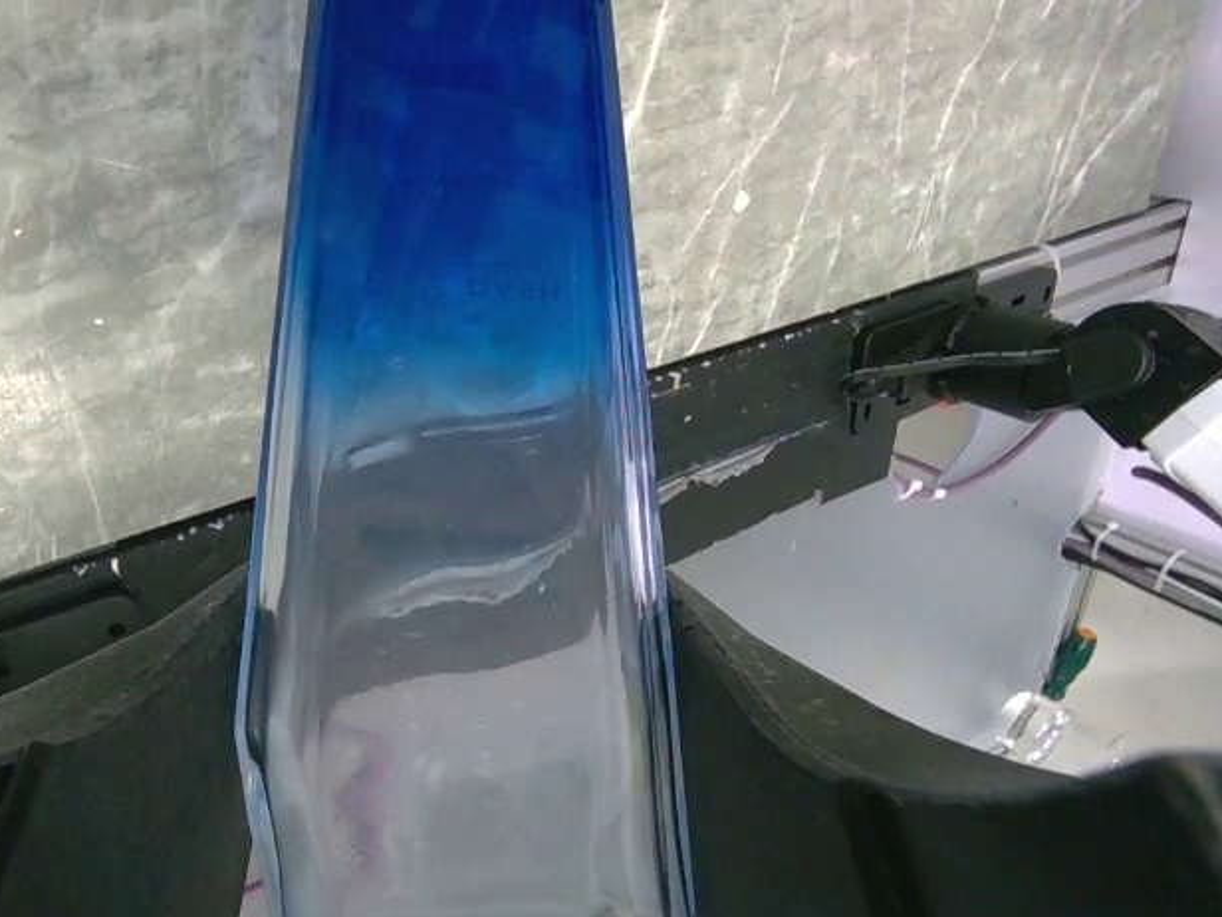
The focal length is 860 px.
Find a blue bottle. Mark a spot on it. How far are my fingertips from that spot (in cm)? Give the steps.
Where the fingertips would meet: pixel (472, 582), depth ≈ 14.9 cm
Blue bottle: pixel (459, 743), depth ≈ 11.1 cm
Forward = object depth - fingertip depth = 11.1 - 14.9 = -3.8 cm
Right of the fingertips ≈ 0.0 cm
Down from the fingertips ≈ 1.6 cm
Distance = √(forward² + right² + down²) = √((-3.8)² + 0.0² + 1.6²) = 4.1 cm
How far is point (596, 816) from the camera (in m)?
0.108
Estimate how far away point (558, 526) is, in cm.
12.1
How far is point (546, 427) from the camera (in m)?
0.127
